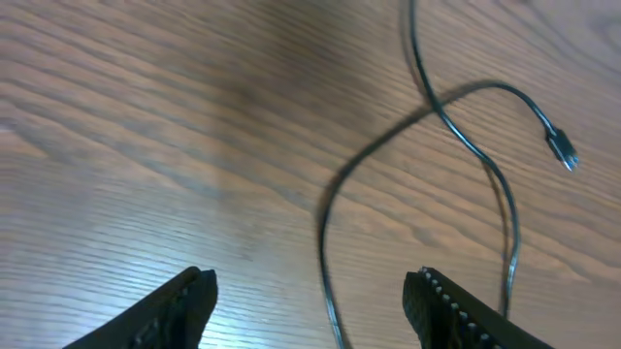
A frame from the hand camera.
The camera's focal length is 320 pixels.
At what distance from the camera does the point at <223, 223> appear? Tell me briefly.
Roughly 8.0 in from the viewpoint.
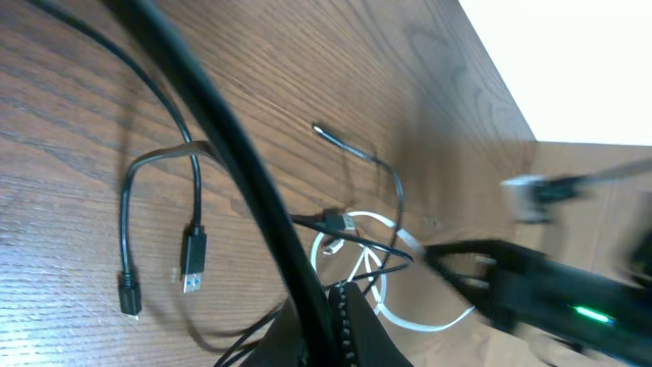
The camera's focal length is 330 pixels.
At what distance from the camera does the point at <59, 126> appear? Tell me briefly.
Roughly 6.7 in from the viewpoint.
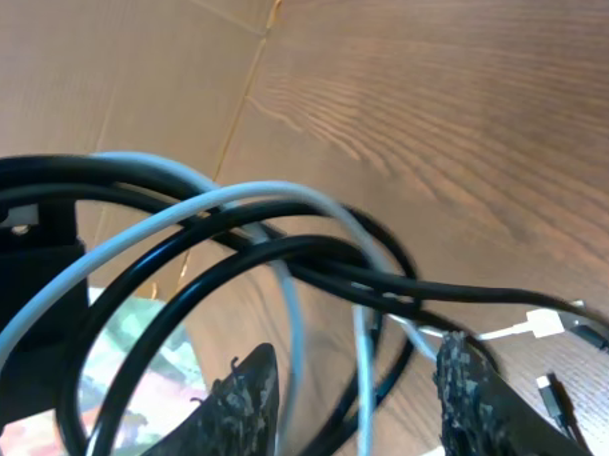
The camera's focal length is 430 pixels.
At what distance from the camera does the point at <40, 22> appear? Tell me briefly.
Roughly 29.0 in from the viewpoint.
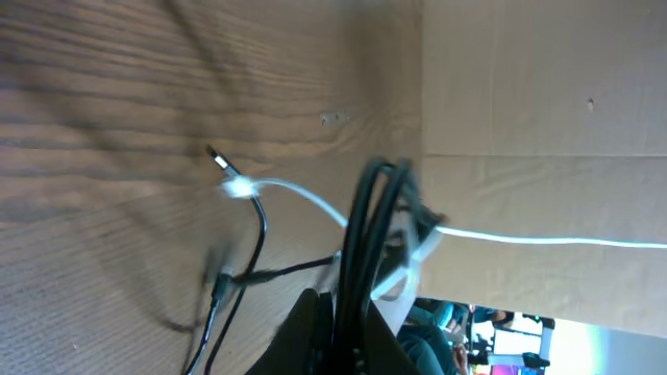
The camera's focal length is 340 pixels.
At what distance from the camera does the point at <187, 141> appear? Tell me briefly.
Roughly 9.4 in from the viewpoint.
